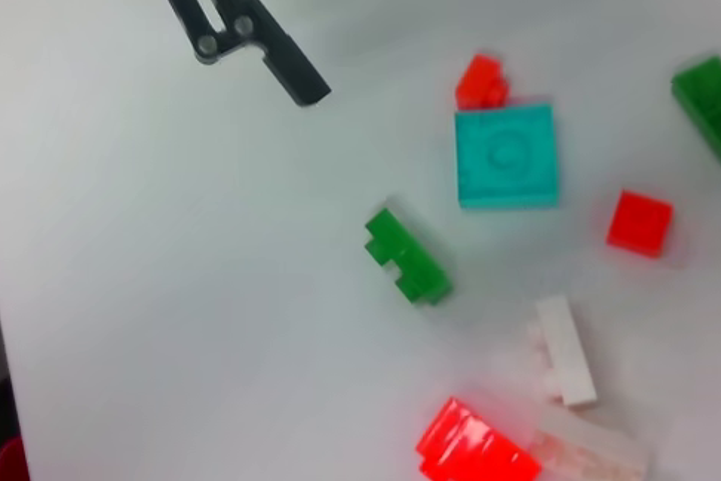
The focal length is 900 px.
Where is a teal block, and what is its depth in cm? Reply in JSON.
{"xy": [509, 169], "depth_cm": 28.8}
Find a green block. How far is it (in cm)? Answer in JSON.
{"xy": [709, 94], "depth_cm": 28.1}
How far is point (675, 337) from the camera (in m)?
0.267
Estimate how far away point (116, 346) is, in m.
0.305
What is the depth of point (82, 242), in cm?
32.2
